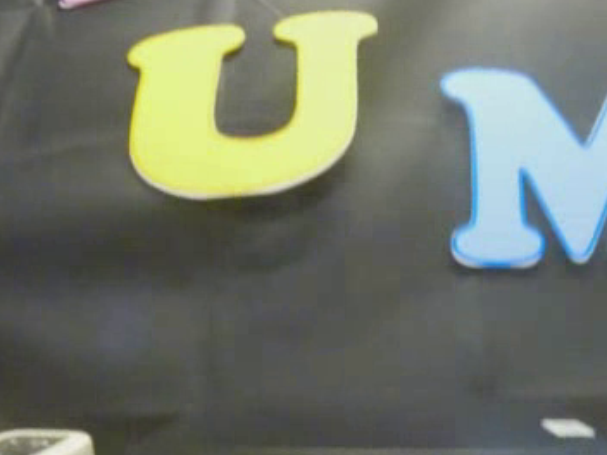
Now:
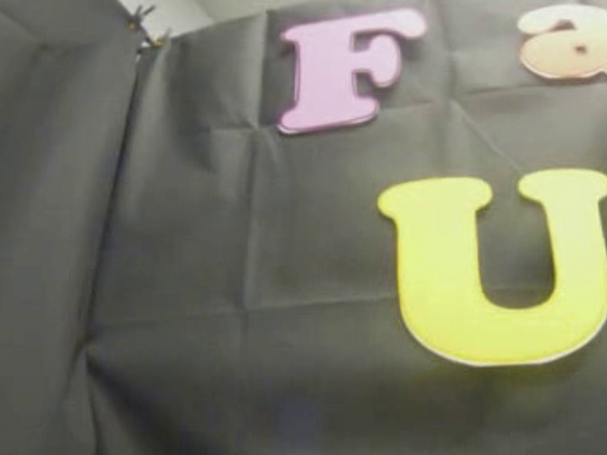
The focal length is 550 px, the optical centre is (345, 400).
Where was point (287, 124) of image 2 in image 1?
[67, 0]
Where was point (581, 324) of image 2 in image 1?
[319, 152]
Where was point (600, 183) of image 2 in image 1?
[365, 23]
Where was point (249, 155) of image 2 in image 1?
[25, 31]
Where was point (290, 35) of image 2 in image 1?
out of view
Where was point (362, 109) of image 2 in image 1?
out of view
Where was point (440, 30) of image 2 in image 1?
out of view
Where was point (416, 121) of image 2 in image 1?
out of view
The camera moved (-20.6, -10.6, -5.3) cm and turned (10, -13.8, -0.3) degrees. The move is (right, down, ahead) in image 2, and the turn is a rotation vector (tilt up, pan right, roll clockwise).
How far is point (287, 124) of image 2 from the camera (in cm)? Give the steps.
Same point in image 1: (67, 0)
Lens distortion: too large to triangulate
Depth by eye ≈ 93.4 cm
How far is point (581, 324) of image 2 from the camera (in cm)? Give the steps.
Same point in image 1: (319, 152)
Lens distortion: too large to triangulate
Depth by eye ≈ 71.1 cm
